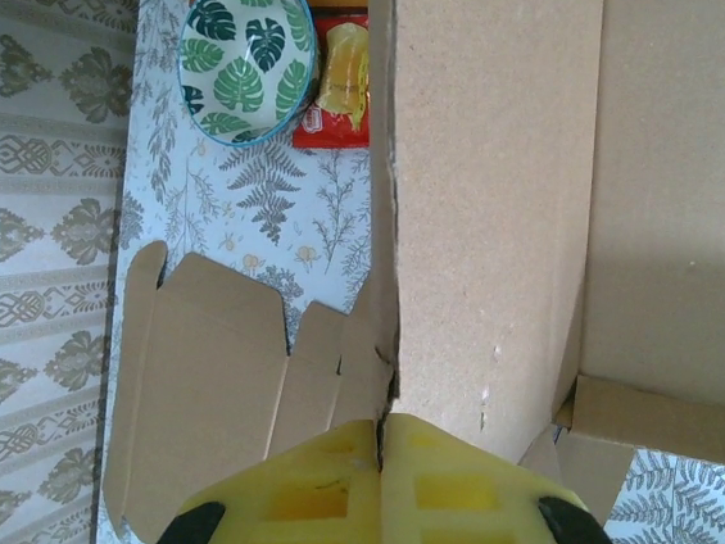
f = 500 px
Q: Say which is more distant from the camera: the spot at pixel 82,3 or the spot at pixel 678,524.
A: the spot at pixel 82,3
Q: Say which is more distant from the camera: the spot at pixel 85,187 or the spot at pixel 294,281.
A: the spot at pixel 85,187
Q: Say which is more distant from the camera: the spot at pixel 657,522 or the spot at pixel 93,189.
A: the spot at pixel 93,189
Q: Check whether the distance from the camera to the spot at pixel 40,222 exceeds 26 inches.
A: no
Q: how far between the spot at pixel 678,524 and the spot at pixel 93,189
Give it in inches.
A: 21.6 inches
